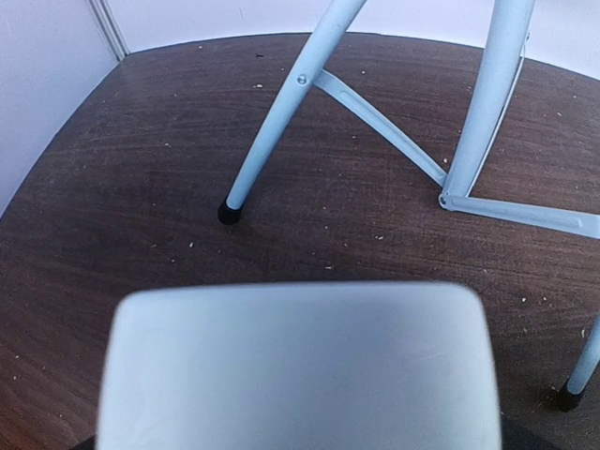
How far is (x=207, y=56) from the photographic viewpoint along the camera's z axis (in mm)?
468

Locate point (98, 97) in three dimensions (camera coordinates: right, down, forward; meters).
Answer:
(-0.370, -0.226, 0.459)

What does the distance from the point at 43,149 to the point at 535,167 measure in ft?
2.36

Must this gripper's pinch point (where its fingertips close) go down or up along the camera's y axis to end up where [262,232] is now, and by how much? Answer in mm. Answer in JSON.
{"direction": "up", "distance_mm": 47}

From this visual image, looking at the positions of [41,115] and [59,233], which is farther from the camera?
[41,115]

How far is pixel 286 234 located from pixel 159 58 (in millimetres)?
471

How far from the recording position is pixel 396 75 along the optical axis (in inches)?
14.86

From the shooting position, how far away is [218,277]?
248mm

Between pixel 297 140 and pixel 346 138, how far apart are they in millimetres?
51

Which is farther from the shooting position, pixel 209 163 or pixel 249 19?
pixel 249 19

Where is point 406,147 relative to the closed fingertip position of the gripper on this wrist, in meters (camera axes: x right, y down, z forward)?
(0.067, -0.105, 0.110)

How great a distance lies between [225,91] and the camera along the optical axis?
15.55 inches

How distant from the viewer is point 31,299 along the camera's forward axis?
0.25 metres

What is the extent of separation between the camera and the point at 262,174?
0.30m

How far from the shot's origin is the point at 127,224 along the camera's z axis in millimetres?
288

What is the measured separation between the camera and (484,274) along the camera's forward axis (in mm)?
223

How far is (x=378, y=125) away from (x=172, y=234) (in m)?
0.20

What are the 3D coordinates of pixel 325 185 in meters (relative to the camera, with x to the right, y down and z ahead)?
(0.019, -0.034, 0.287)

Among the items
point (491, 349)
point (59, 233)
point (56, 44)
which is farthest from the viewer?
point (56, 44)

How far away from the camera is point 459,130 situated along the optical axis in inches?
12.29

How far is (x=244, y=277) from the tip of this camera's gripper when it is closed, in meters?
0.16

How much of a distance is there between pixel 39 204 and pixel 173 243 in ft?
0.83

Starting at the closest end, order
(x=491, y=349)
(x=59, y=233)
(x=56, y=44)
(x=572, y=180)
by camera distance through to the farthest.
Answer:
(x=491, y=349) < (x=572, y=180) < (x=59, y=233) < (x=56, y=44)

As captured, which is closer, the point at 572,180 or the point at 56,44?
the point at 572,180

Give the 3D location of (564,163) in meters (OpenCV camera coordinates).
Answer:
(0.297, -0.068, 0.275)

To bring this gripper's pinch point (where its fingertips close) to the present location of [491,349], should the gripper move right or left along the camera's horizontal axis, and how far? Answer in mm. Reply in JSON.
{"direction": "right", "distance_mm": 134}

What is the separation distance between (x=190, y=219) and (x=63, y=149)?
312mm
